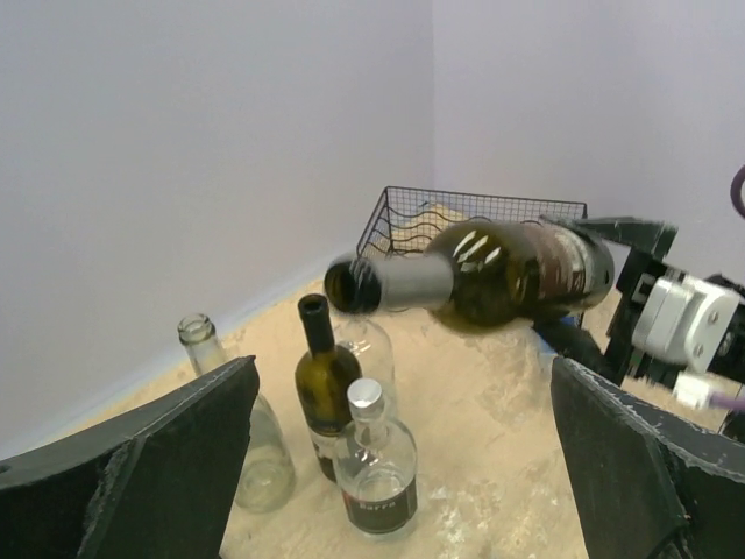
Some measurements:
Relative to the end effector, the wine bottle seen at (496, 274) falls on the right.
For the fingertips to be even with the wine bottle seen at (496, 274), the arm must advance 4.7 inches.
